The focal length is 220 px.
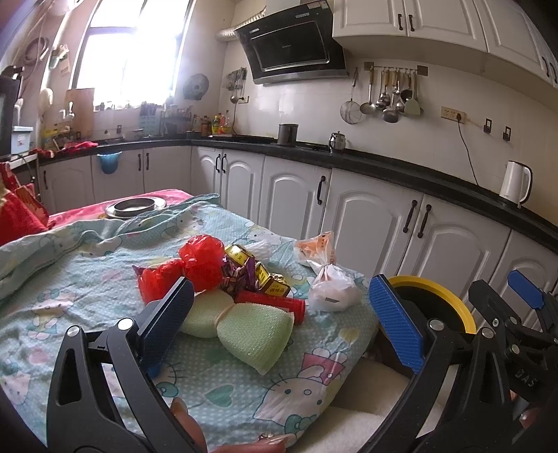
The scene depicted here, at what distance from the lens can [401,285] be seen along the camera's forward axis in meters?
0.454

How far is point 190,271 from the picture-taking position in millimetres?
243

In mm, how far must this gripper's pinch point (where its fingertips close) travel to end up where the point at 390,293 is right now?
68

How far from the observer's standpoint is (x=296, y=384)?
0.576ft

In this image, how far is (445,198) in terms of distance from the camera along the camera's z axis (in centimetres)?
57.1

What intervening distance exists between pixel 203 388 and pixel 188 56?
2559 mm

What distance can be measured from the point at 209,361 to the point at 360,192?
782 millimetres

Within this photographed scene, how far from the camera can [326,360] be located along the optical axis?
204 mm

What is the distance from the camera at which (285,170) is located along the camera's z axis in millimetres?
1028

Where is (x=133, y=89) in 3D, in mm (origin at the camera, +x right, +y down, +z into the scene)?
(-1366, -1254, 1383)

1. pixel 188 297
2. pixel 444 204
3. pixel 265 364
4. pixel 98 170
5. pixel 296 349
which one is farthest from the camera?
pixel 98 170

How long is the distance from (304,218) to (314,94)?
3.307ft

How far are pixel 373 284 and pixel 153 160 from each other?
1667 millimetres

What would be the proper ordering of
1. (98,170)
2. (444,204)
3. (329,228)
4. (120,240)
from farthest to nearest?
1. (98,170)
2. (329,228)
3. (444,204)
4. (120,240)

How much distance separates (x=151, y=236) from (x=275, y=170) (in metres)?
0.775

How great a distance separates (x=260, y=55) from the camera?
4.580 feet

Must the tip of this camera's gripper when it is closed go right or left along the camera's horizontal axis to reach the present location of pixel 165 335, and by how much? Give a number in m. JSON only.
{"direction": "left", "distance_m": 0.048}

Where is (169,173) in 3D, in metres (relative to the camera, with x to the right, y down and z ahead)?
(-0.851, -0.382, 1.489)

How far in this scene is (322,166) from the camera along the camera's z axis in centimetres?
88.9

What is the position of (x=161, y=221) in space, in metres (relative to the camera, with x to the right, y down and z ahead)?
(-0.280, -0.002, 0.462)

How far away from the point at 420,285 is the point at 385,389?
327 mm

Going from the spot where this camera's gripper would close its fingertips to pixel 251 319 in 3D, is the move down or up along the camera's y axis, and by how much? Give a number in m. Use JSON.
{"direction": "down", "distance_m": 0.072}

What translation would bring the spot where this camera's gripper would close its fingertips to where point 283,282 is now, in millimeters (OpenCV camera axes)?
(7, 49, 164)

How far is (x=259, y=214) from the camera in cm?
122.1

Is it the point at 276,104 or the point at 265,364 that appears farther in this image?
the point at 276,104

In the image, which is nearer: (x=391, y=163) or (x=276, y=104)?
(x=391, y=163)
